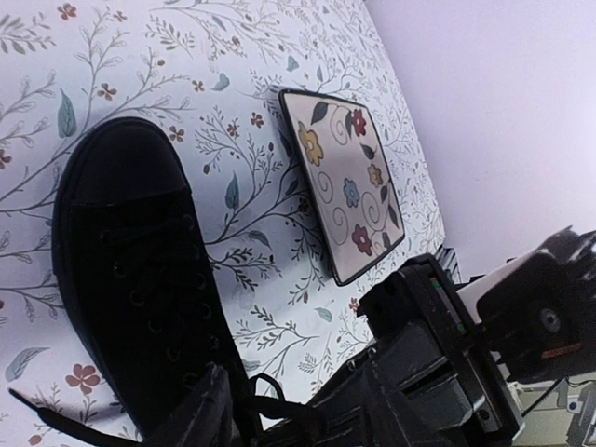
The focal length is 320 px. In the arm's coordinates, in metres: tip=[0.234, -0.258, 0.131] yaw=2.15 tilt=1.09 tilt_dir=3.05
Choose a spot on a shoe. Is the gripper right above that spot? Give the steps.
Shoe: at (131, 261)
Where the gripper would land: (188, 357)
Gap right in the picture: about -0.026 m
Gap up in the picture: about 0.044 m
Picture right, in the arm's axes = (cos(yaw), sin(yaw)) = (cos(2.15), sin(2.15)) = (-0.547, 0.837)
Picture up, in the arm's axes = (-sin(yaw), cos(yaw)) = (-0.837, -0.547)
Move = gap right * picture right + gap up * picture up = -0.026 * (-0.547, 0.837) + 0.044 * (-0.837, -0.547) = (-0.023, -0.046) m
Target = tip + move = (0.234, -0.258) + (-0.023, -0.046) = (0.211, -0.304) m
Distance to move = sqrt((-0.023)^2 + (-0.046)^2) = 0.051 m
Lined up (within 0.02 m)? 0.051 >= 0.02, so no
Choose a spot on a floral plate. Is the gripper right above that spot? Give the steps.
Floral plate: at (333, 130)
Where the gripper would land: (188, 357)
Gap right in the picture: about 0.196 m
Gap up in the picture: about 0.242 m
Picture right, in the arm's axes = (cos(yaw), sin(yaw)) = (cos(2.15), sin(2.15)) = (-0.547, 0.837)
Picture up, in the arm's axes = (-sin(yaw), cos(yaw)) = (-0.837, -0.547)
Move = gap right * picture right + gap up * picture up = 0.196 * (-0.547, 0.837) + 0.242 * (-0.837, -0.547) = (-0.310, 0.032) m
Target = tip + move = (0.234, -0.258) + (-0.310, 0.032) = (-0.076, -0.226) m
Distance to move = sqrt((-0.310)^2 + 0.032^2) = 0.312 m
Lined up (within 0.02 m)? 0.312 >= 0.02, so no
